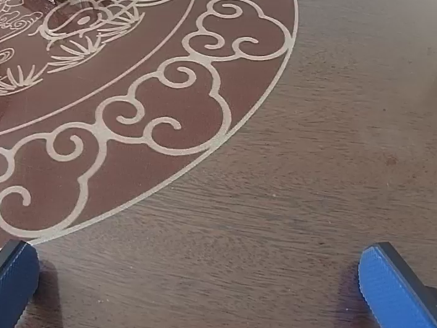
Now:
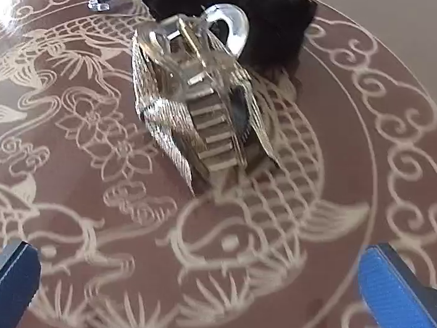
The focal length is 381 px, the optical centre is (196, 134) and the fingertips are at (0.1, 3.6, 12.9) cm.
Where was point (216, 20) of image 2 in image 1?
out of view
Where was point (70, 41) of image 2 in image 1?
out of view
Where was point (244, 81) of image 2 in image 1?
out of view
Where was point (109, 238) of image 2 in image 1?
out of view
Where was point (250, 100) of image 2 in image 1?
out of view
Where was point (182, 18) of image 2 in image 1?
out of view
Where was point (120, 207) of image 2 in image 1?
[1, 26]
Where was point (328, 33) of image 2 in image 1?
out of view
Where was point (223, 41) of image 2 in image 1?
out of view
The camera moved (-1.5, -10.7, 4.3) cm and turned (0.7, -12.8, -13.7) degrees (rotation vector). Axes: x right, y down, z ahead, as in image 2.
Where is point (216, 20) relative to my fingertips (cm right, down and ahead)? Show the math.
Same point in image 1: out of view, so can't triangulate
Depth by eye ≈ 15.7 cm
Right of the camera ≈ 0.8 cm
Down from the camera ≈ -4.9 cm
Offset = (right, down, depth) - fingertips = (0.8, -4.9, 15.7) - (0.1, 3.6, 12.9) = (0.7, -8.5, 2.8) cm
Between the fingers? no
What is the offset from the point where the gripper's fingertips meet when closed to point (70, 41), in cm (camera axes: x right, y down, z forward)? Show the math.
Same point in image 1: out of view, so can't triangulate
Depth by eye ≈ 23.0 cm
Right of the camera ≈ -8.1 cm
Down from the camera ≈ -6.0 cm
Offset = (right, down, depth) - fingertips = (-8.1, -6.0, 23.0) - (0.1, 3.6, 12.9) = (-8.2, -9.6, 10.1) cm
Between the fingers? no
